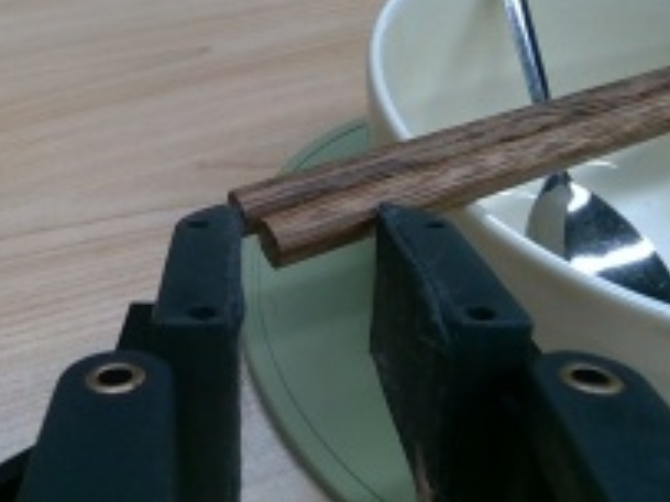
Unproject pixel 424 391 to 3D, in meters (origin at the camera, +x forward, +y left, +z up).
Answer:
(0.084, -0.010, -0.016)

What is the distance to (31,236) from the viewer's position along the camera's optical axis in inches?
7.45

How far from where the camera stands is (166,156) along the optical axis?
0.217m

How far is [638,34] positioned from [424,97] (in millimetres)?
60

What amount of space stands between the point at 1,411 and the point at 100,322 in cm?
3.2

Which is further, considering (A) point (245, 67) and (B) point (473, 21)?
(A) point (245, 67)

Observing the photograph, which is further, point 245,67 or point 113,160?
point 245,67

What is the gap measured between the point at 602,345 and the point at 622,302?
0.50 inches

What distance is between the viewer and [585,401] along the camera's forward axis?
0.070 meters

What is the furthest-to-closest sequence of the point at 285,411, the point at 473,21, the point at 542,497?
the point at 473,21, the point at 285,411, the point at 542,497

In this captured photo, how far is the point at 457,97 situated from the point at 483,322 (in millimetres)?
128

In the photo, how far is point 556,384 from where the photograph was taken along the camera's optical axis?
0.073 m

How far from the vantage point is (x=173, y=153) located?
0.218 metres

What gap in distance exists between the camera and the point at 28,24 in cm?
25.0

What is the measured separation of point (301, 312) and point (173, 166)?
2.61 inches

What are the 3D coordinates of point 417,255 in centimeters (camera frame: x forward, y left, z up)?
(9.0, -1.0, -0.1)

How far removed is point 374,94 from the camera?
5.16 inches

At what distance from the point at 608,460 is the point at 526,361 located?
16mm

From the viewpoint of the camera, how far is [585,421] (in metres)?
0.067

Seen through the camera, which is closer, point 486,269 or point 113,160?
point 486,269

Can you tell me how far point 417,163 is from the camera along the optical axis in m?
0.112

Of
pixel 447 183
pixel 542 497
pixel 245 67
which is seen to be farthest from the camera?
pixel 245 67

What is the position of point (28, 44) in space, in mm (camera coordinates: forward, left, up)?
(243, 110, 74)
